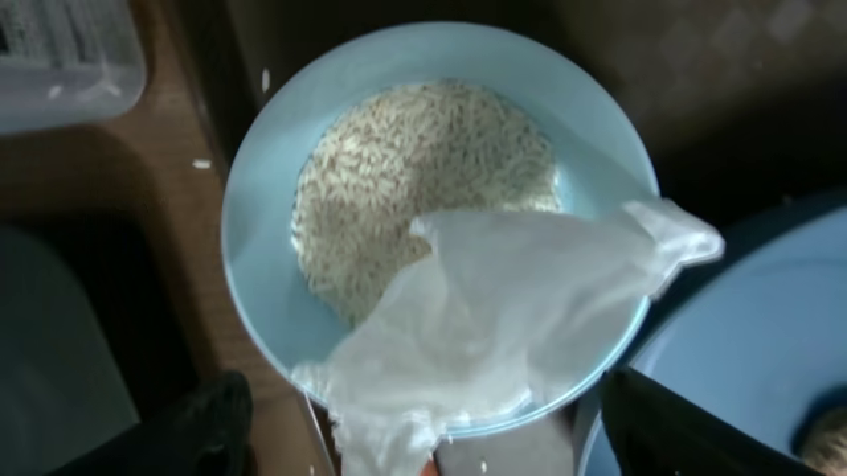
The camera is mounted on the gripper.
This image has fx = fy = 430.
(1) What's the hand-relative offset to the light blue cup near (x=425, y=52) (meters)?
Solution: Right 0.000 meters, then up 0.067 meters, then forward 0.047 meters
